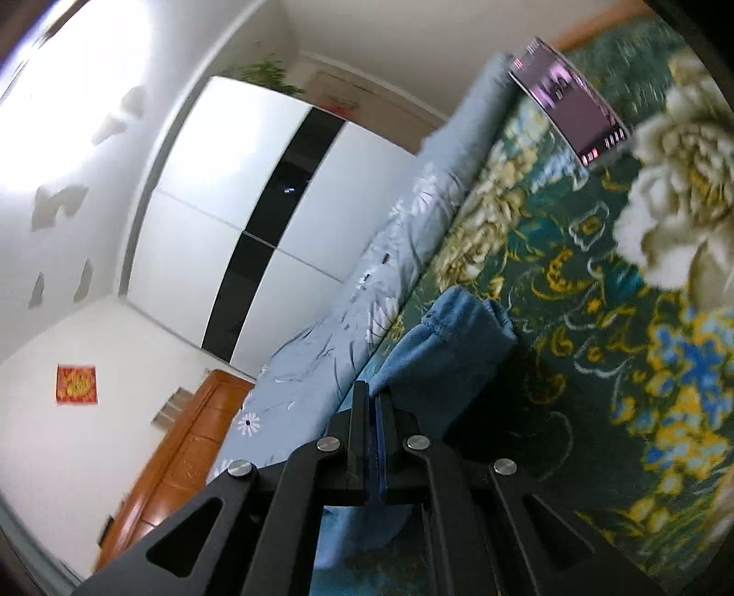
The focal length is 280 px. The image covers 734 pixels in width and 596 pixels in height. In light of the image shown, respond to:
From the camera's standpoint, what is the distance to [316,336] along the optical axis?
1.68 m

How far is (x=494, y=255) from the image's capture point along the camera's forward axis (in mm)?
350

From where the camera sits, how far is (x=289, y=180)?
173.0 centimetres

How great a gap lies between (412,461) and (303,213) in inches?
76.59

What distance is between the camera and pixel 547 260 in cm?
23.9

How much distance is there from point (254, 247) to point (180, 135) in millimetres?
1193

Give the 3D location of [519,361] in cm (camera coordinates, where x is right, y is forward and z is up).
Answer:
(13.9, 22.6, -4.2)

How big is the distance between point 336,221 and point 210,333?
1372 mm

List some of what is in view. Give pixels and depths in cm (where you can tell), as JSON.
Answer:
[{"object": "green floral bedspread", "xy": [595, 321], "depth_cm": 16.0}, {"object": "light blue quilt", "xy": [368, 312], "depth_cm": 68.5}, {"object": "phone", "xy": [569, 109]}, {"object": "blue garment", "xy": [450, 339]}]

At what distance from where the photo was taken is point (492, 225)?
1.263 ft

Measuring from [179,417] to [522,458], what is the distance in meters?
1.79

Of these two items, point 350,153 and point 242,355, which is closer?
point 350,153

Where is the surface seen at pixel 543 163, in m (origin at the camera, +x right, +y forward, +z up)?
(0.251, 0.297, 0.214)

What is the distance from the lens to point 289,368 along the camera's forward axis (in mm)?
1512

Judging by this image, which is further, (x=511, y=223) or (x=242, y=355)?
(x=242, y=355)

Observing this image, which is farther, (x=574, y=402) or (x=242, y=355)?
(x=242, y=355)

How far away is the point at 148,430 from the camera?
1.24 metres

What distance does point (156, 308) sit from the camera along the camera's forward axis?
2000 millimetres
